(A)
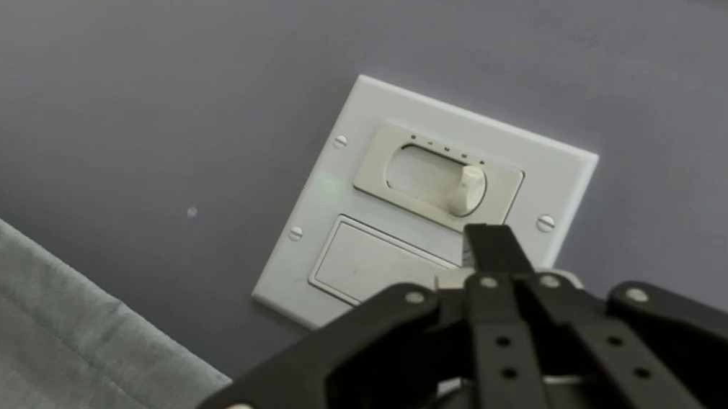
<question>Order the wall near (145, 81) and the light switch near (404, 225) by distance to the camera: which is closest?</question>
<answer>The light switch</answer>
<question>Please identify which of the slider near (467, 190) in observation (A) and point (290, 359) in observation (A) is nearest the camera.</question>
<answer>Point (290, 359) in observation (A)</answer>
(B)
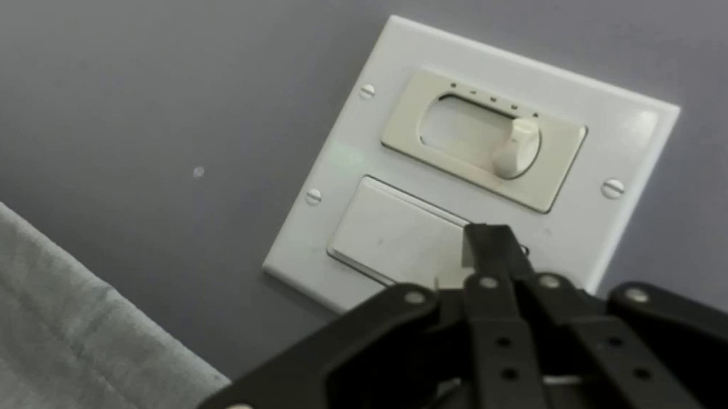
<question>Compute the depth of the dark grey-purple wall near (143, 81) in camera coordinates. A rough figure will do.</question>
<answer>Approximately 10 inches</answer>
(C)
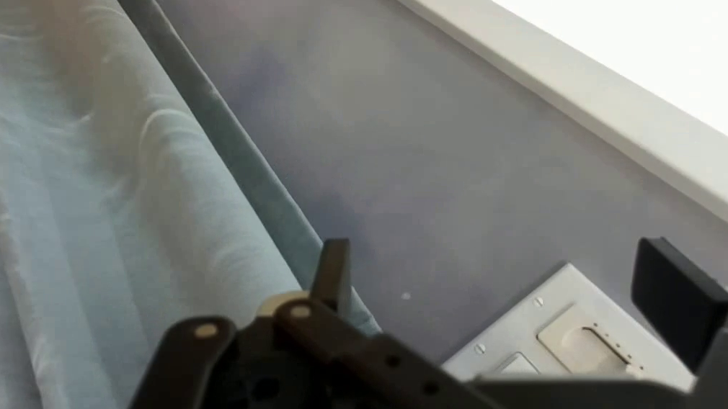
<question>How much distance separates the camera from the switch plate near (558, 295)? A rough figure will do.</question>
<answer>Approximately 12 inches</answer>
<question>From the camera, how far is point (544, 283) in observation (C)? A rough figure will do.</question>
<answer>Approximately 13 inches</answer>
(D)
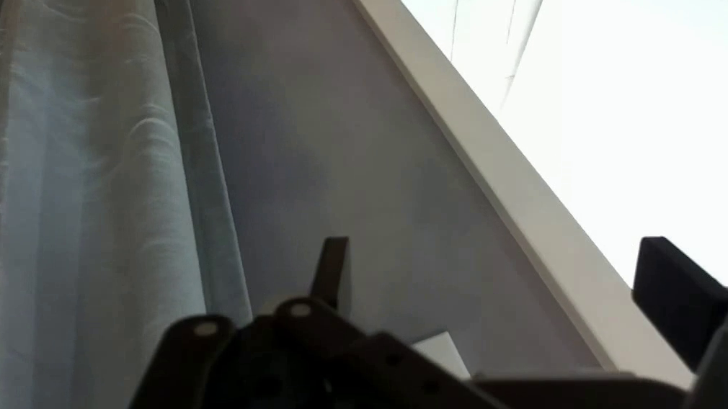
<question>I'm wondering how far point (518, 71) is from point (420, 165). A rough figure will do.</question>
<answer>Approximately 72 inches</answer>
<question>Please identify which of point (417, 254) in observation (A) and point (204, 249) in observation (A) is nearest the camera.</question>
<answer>Point (417, 254) in observation (A)</answer>
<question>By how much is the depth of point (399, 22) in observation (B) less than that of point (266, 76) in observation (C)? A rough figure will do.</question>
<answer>12 inches</answer>
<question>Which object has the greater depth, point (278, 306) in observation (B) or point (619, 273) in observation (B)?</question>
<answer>Point (278, 306) in observation (B)</answer>
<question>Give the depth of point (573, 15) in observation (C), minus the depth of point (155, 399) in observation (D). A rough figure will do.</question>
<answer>14 inches</answer>
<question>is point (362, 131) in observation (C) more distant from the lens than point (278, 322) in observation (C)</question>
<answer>Yes</answer>
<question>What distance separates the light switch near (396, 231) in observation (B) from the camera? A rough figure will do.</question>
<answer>Approximately 7 inches</answer>
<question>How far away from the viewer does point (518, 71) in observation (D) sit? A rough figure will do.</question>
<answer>Approximately 85 inches</answer>
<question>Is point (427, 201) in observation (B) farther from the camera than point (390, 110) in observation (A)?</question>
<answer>No</answer>
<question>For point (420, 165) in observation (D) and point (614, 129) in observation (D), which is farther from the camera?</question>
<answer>Point (614, 129) in observation (D)</answer>
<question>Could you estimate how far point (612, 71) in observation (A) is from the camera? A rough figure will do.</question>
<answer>Approximately 8 inches</answer>
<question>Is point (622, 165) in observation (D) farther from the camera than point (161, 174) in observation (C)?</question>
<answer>Yes</answer>
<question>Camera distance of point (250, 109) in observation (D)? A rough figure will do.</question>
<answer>Approximately 23 inches</answer>
